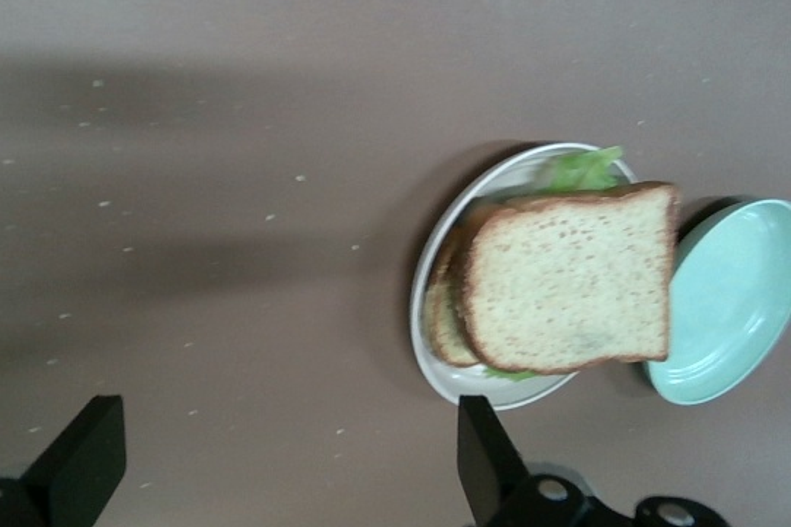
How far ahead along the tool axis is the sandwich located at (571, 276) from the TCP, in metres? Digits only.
0.186

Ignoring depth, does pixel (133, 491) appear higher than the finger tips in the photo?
no

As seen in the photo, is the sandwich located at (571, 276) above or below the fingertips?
above

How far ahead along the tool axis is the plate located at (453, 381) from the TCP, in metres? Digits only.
0.235

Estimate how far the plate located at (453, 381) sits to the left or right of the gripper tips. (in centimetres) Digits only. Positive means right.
9.9

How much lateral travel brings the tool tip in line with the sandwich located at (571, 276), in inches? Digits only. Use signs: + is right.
6.3

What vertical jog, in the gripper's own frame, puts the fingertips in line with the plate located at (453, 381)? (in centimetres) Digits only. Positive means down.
9.5

